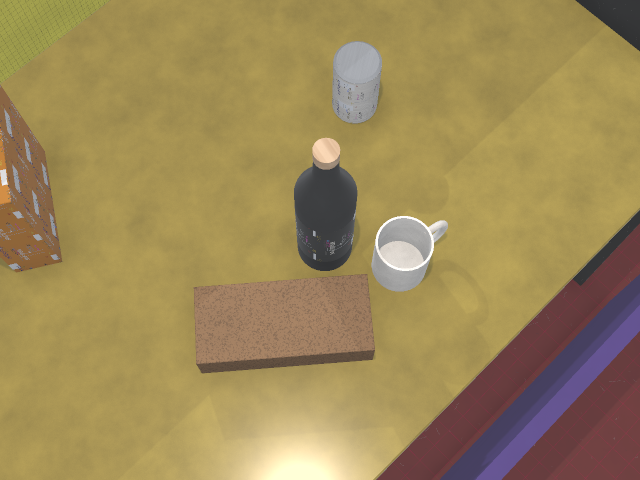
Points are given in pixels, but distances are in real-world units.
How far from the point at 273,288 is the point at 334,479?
0.835 ft

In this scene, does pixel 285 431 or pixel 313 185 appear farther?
pixel 285 431

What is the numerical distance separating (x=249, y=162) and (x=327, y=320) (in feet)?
0.918

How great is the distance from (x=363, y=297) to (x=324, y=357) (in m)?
0.092

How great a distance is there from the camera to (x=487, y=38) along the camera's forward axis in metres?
1.345

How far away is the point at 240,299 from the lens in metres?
1.142

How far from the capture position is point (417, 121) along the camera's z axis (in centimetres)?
129.6

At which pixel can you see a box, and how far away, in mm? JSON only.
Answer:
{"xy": [283, 323], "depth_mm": 1131}

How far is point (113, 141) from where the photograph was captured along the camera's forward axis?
50.60 inches

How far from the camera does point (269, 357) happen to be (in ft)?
3.661

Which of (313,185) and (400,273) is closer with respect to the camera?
(313,185)

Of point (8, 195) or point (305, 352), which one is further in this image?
point (305, 352)

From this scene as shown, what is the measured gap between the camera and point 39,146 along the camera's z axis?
1249 mm

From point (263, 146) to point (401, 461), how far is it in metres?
0.916

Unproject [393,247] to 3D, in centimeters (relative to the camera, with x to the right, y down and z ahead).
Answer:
(10.2, 1.0, 122.5)

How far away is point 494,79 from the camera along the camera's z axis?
132.0cm

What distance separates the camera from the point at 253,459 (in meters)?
1.131

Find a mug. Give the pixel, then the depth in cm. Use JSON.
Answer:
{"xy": [404, 251], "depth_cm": 122.3}

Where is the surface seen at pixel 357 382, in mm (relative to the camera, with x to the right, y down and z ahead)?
(49, 187, 1164)
